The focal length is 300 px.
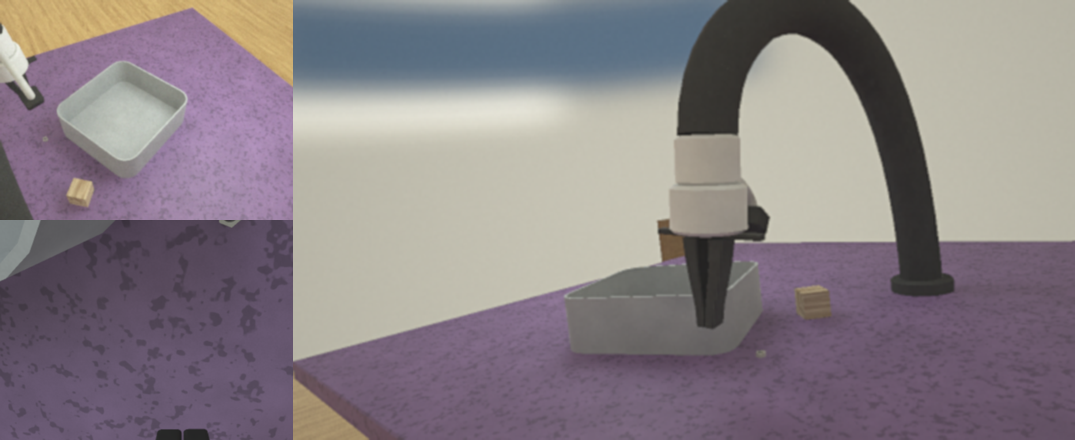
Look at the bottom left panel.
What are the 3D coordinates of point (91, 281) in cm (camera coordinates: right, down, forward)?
(-2.6, -2.4, 15.5)

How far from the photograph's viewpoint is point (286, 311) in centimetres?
14.1

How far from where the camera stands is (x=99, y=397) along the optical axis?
0.188 metres

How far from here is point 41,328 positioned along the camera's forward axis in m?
0.174

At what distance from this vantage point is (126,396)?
0.184m

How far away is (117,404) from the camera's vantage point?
18.8cm

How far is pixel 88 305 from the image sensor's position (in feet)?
0.531

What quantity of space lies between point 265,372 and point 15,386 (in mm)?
152

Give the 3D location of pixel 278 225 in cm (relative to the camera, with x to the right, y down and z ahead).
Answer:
(5.7, -4.5, 12.6)

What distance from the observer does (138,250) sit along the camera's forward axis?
0.144m

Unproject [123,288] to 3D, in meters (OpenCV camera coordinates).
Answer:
(-0.011, -0.020, 0.154)

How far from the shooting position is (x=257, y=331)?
5.84 inches

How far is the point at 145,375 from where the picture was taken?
0.571ft
